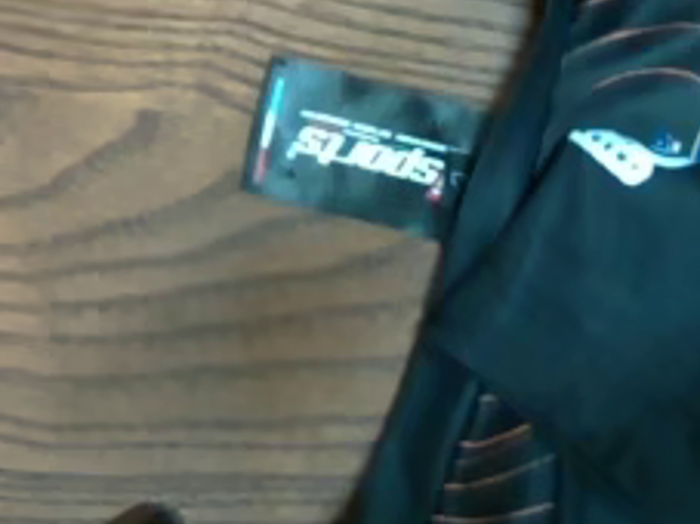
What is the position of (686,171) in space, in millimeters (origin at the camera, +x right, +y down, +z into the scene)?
(72, -19, 206)

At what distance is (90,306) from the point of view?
9.12 inches

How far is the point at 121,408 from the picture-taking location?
231mm

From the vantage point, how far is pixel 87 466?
232mm

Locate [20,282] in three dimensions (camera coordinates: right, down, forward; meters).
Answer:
(-0.069, 0.004, 0.234)

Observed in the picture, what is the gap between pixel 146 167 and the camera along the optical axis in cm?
22.9

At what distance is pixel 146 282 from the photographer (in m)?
0.230

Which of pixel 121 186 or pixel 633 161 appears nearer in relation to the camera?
pixel 633 161

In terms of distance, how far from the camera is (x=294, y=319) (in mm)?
225

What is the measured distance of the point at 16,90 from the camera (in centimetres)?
23.3

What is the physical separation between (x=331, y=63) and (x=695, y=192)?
3.31 inches

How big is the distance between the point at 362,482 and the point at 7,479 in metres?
0.076

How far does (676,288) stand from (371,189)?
0.069 m

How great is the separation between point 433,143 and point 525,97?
0.89 inches

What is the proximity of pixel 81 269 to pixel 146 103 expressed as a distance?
0.039 metres

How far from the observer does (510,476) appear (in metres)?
0.216

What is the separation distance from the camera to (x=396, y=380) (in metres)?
0.222

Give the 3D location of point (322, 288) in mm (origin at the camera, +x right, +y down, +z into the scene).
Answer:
(-5, 6, 224)

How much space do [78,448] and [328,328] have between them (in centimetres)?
5.9

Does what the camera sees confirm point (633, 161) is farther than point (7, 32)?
No
